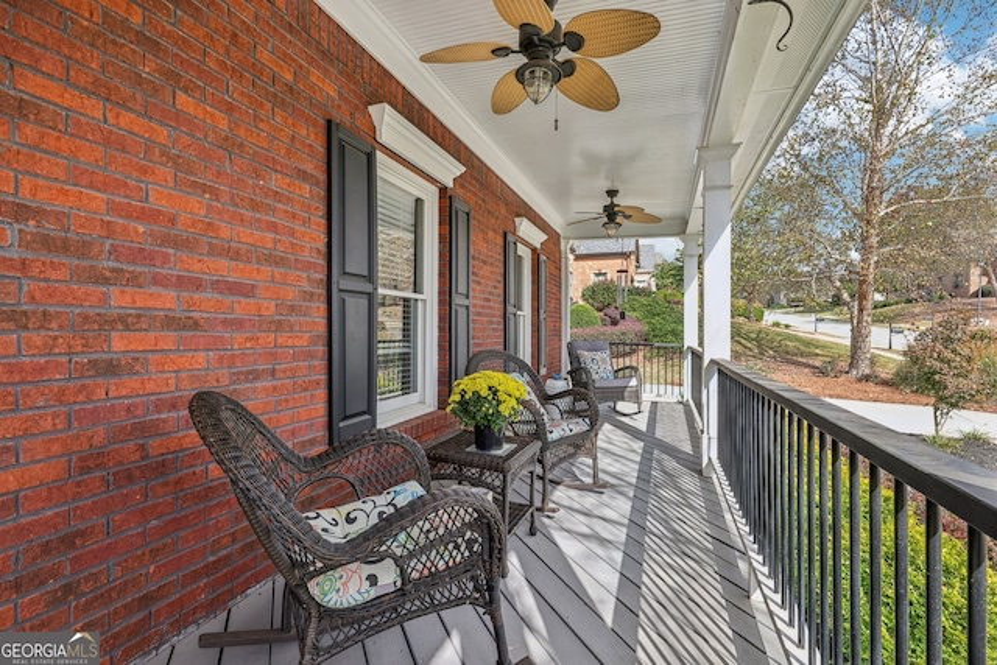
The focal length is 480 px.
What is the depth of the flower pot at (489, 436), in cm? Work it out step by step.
Opposite edges: (473, 437), (504, 437)
Real span ≈ 15.6 cm
Span in pixels = 504 - 473 = 31 px
Distance = focal length · real span / span in pixels = 480 · 15.6 / 31 = 241.5 cm
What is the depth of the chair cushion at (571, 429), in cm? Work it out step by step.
Opposite edges: (547, 432), (588, 421)
Real span ≈ 27.6 cm
Span in pixels = √((588 - 547)² + (432 - 421)²) = 42 px
Distance = focal length · real span / span in pixels = 480 · 27.6 / 42 = 315.4 cm
